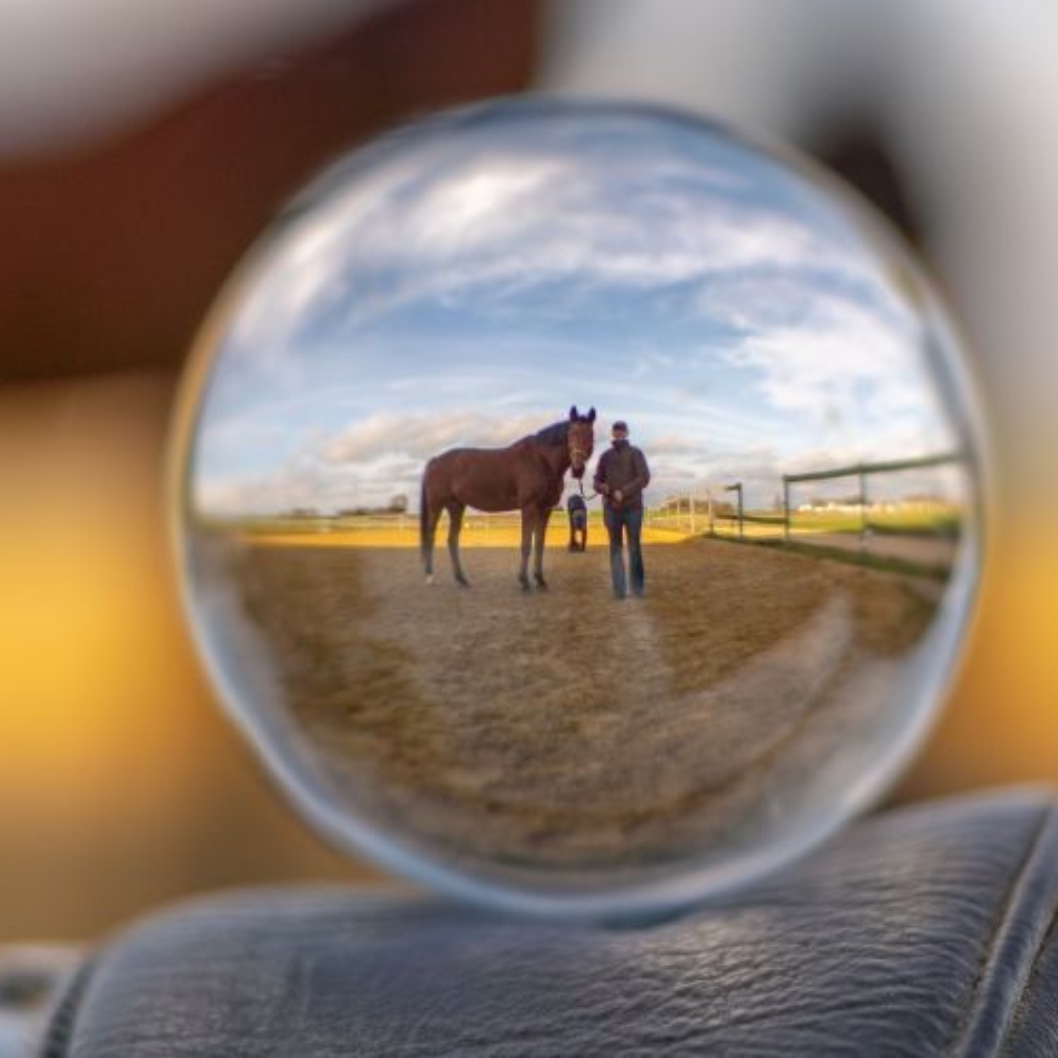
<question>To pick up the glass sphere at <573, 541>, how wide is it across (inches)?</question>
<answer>3.1 in</answer>
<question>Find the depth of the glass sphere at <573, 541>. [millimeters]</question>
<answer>235 mm</answer>
